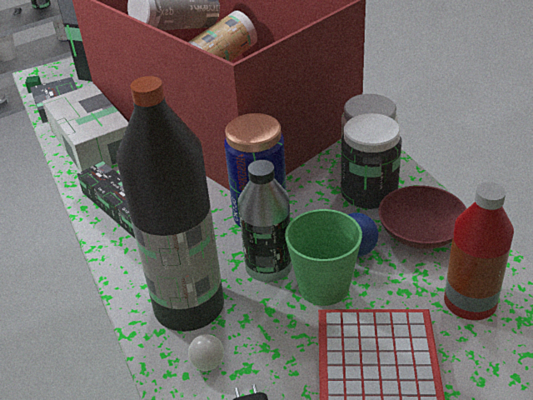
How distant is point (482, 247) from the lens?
0.740 meters

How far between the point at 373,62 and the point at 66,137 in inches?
70.33

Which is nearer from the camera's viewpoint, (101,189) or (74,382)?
(101,189)

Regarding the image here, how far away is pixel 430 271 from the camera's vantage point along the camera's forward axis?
2.880ft

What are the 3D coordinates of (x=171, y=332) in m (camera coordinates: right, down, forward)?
(-0.113, 0.158, 0.826)

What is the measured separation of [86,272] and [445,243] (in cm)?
123.2

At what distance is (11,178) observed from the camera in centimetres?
222.0

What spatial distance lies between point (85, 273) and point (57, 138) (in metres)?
0.787

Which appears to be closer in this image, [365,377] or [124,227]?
[365,377]

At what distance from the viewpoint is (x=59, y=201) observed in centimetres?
211.6

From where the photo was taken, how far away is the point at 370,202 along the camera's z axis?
0.962 m

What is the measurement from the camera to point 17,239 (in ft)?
6.535

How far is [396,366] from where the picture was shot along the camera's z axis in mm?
753

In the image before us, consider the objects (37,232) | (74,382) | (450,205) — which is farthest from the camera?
(37,232)

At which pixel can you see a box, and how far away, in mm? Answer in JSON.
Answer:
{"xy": [86, 126], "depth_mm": 1078}

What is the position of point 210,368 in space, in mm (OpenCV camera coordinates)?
(-62, 186, 764)

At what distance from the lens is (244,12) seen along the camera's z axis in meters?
1.209

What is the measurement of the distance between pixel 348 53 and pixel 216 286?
0.422 meters
